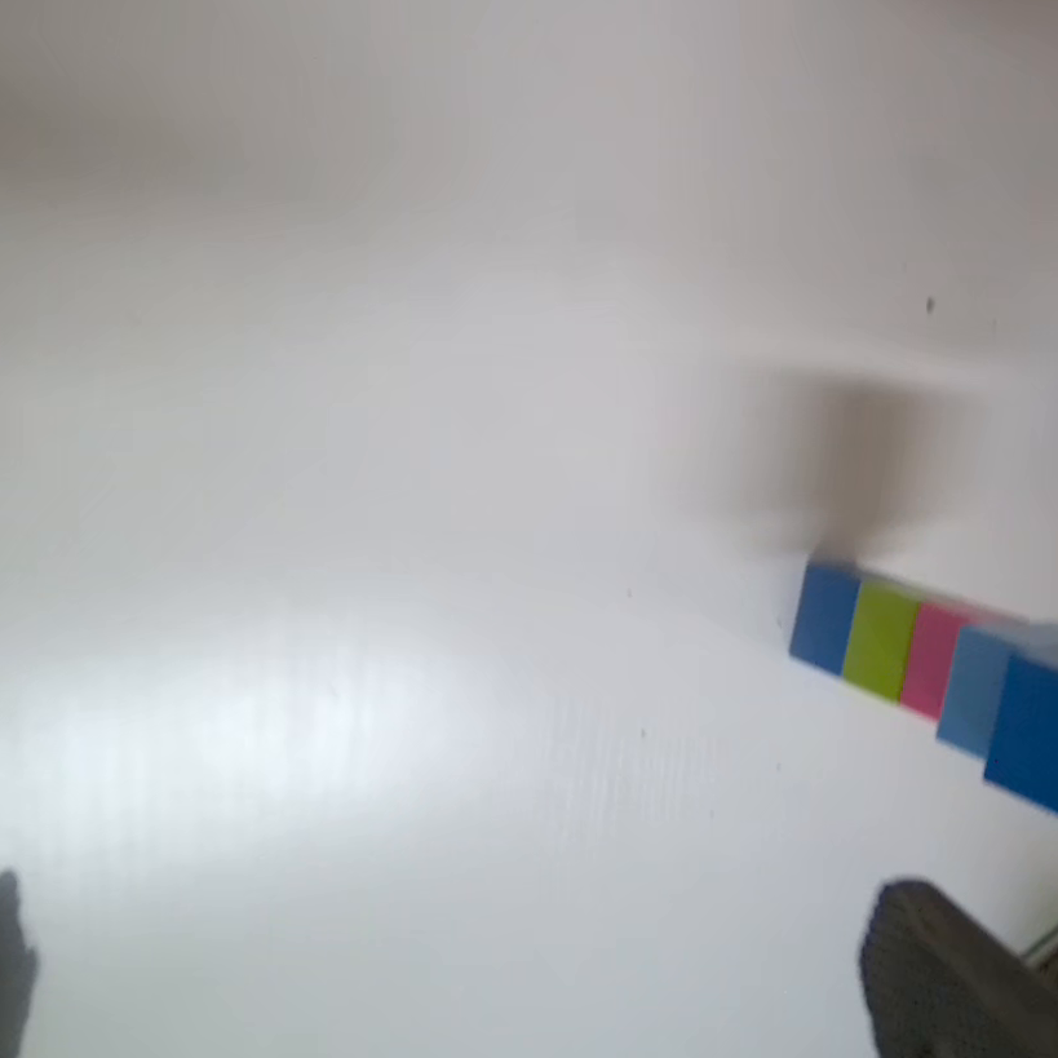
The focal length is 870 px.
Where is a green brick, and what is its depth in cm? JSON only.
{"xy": [885, 607], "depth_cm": 26.8}
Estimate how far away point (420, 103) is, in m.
0.184
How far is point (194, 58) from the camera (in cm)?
15.7
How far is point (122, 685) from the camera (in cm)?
16.9
